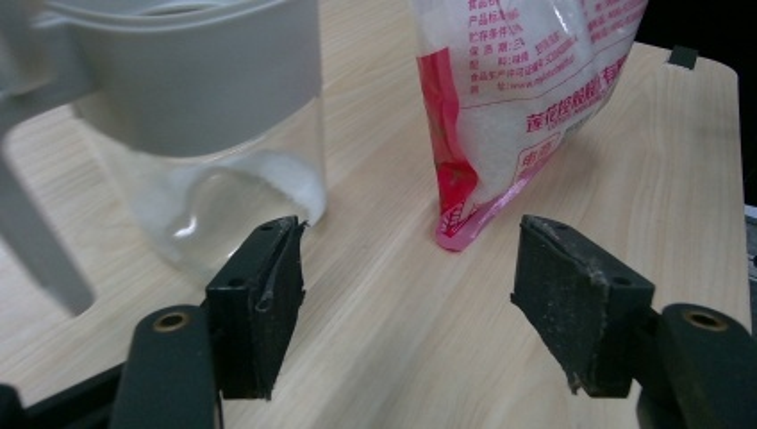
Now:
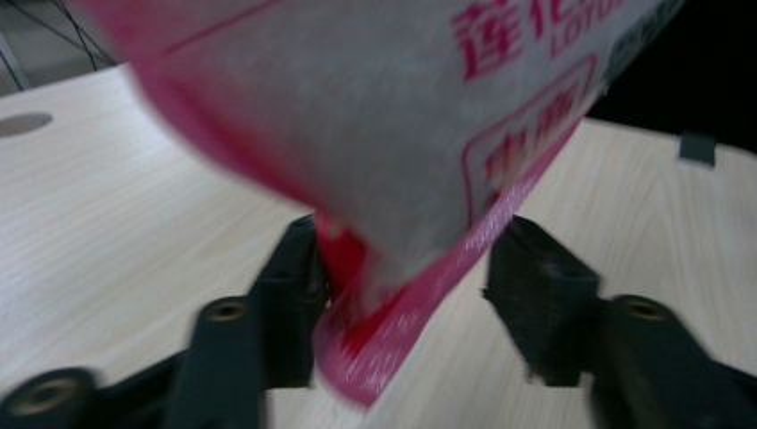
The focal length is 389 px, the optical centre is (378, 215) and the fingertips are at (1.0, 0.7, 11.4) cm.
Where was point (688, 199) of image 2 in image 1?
[668, 88]
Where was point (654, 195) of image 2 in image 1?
[644, 83]
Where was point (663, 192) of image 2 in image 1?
[651, 81]
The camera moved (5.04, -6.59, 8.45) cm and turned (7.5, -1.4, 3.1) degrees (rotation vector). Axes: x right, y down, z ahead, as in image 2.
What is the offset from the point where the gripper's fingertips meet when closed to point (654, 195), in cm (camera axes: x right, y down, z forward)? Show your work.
Match in image 1: (644, 83)
Lens distortion: small
Without the rotation = (644, 83) rotated by (-7.5, 1.4, -3.1) degrees = (642, 122)
Parallax in y = 122 − 195 = -73 px
Pixels from centre = 122 − 215 = -93 px
Depth = (focal length × move down − pixels from centre × move ahead) / parallax = (389 × (-6.59) − (-93) × 8.45) / (-73) = (-2563.51 − (-785.85)) / (-73) = -1777.66 / (-73) = 24.4 cm
Right of the camera = (x − centre x) × depth / focal length = (654 − 378) × 24.4 / 389 = 17.3 cm
Down from the camera = (y − centre y) × depth / focal length = (195 − 215) × 24.4 / 389 = -1.3 cm
Offset = (right, down, depth) − fingertips = (17.3, -1.3, 24.4) − (1.0, 0.7, 11.4) = (16.3, -2.0, 13.0) cm
Between the fingers? no
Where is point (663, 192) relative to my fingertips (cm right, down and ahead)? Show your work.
Match in image 1: (651, 81)
Lens distortion: small
Without the rotation = (651, 81) rotated by (-7.5, 1.4, -3.1) degrees = (648, 120)
Parallax in y = 120 − 192 = -72 px
Pixels from centre = 120 − 215 = -95 px
Depth = (focal length × move down − pixels from centre × move ahead) / parallax = (389 × (-6.59) − (-95) × 8.45) / (-72) = (-2563.51 − (-802.75)) / (-72) = -1760.76 / (-72) = 24.5 cm
Right of the camera ≈ 18.2 cm
Down from the camera ≈ -1.5 cm
Offset = (right, down, depth) − fingertips = (18.2, -1.5, 24.5) − (1.0, 0.7, 11.4) = (17.2, -2.2, 13.1) cm
Between the fingers? no
